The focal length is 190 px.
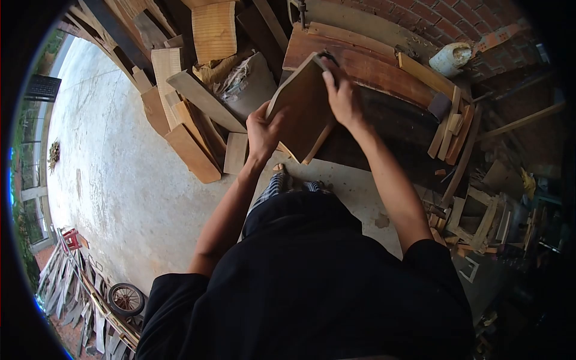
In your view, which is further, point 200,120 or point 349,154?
point 200,120

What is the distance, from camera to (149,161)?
4.240 feet

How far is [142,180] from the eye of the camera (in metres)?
1.312

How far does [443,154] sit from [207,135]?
1249 millimetres

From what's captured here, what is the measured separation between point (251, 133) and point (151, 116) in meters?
1.266

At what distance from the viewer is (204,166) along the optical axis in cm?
116.9

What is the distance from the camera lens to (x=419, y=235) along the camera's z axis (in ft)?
0.774

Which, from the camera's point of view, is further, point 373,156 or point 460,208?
point 460,208

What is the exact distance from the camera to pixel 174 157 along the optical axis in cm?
128.6

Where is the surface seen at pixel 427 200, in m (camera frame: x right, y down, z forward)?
(1.124, 0.157, 1.245)

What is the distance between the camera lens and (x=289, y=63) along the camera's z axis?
0.508m

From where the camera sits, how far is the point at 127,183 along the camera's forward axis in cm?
134.3

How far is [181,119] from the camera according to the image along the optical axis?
0.926 meters

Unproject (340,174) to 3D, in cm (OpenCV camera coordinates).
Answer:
(33.4, -5.1, 130.1)

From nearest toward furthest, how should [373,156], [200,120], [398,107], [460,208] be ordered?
1. [373,156]
2. [398,107]
3. [200,120]
4. [460,208]

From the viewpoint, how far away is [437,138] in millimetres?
516

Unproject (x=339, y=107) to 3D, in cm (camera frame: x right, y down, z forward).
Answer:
(8.5, -13.9, 31.8)

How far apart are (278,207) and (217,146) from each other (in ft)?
3.093

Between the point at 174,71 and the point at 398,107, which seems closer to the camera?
the point at 398,107

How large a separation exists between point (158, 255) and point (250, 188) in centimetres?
185.5

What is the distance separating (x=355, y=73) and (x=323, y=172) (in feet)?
2.744

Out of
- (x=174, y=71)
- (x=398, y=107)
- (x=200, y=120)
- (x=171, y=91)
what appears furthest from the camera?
(x=200, y=120)

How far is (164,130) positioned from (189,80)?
69.7 centimetres
